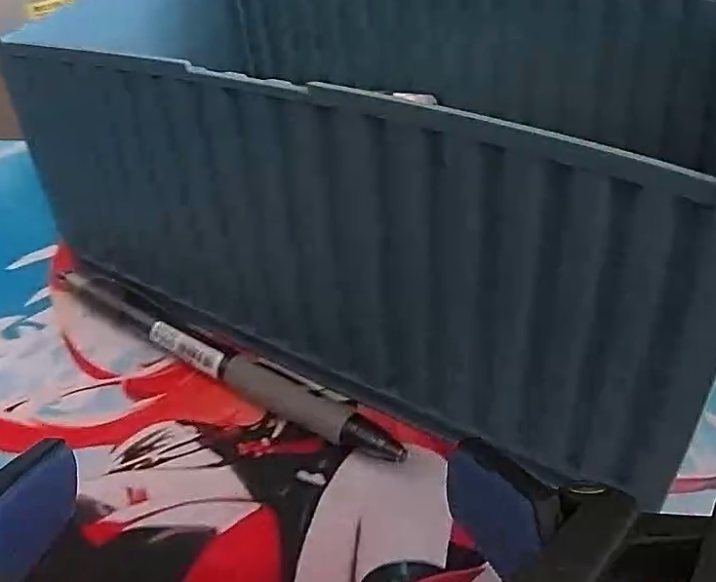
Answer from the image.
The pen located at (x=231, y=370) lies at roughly 203 mm from the camera.
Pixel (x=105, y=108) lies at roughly 187 mm from the camera.
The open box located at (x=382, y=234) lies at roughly 157 mm from the camera.
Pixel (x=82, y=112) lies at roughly 195 mm from the camera.
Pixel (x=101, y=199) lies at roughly 219 mm from the camera.
